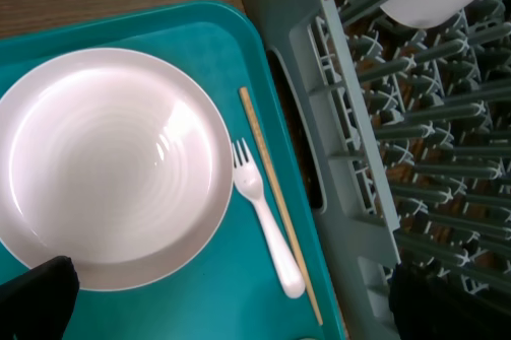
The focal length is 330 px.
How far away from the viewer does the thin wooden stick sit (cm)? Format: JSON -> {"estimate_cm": 29.2}
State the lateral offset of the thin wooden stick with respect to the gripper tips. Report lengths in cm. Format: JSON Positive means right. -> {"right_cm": 1.3}
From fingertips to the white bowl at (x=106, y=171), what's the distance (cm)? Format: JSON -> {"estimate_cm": 19.9}
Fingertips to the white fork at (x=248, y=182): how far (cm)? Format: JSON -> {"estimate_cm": 19.8}
